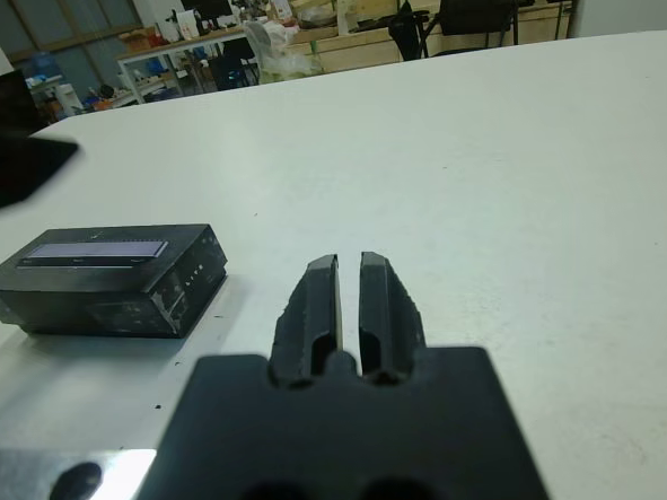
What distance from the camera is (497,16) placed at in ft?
6.193

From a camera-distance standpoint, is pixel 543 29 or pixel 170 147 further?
pixel 543 29

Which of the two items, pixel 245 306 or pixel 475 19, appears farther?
pixel 475 19

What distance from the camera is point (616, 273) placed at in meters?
0.141

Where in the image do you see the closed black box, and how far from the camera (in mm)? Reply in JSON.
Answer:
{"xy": [107, 280], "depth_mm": 158}

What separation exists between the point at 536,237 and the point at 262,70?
2529mm

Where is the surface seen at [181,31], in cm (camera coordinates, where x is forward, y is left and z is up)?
(317.1, 134.7, 193.7)

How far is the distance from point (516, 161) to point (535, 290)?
13.1 centimetres

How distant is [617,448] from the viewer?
0.089 meters

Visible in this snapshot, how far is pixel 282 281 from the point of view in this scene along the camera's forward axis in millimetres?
184

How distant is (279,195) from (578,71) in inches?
14.31

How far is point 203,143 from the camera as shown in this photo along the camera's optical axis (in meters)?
0.426

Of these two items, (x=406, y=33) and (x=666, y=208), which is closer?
(x=666, y=208)

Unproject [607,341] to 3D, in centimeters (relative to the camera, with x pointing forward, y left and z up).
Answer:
(11.7, -10.2, -3.4)

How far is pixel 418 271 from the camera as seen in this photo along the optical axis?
0.555 feet

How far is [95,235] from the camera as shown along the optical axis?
0.638ft

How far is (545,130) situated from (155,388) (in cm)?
31.8

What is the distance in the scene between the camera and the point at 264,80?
2.330m
